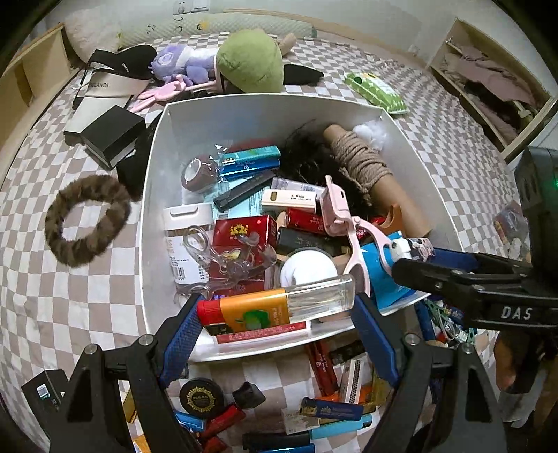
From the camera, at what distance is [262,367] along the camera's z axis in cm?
21.3

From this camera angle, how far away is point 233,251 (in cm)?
18.4

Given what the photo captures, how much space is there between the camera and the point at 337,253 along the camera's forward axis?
21.1cm

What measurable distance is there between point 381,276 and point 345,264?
0.122 feet

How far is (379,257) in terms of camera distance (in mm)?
186

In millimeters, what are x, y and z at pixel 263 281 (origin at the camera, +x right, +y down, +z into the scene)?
(-11, 34, 169)

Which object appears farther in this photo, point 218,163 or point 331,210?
point 218,163

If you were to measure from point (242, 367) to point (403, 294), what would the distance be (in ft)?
0.625

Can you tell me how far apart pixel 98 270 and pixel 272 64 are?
0.445 meters

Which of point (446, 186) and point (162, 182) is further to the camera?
point (446, 186)

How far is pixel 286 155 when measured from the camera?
28.1 centimetres

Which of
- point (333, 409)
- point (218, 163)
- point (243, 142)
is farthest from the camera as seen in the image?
point (243, 142)

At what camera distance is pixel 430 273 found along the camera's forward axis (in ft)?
0.343

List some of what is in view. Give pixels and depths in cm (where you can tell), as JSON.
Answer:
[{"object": "white bin", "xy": [264, 115], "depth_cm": 24.8}, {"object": "glossy red carton", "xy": [244, 230], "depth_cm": 18.6}, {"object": "brown-and-white checked cover", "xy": [87, 296]}, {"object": "green wipes pack", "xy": [376, 92], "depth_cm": 42.9}, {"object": "green plush toy", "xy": [250, 63], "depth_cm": 27.5}, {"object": "furry brown ring", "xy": [83, 219]}]

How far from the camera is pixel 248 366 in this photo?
21.1cm

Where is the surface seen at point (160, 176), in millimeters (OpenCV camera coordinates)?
(-115, -62, 183)

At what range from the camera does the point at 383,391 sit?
0.197 metres

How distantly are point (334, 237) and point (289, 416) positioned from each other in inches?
8.13
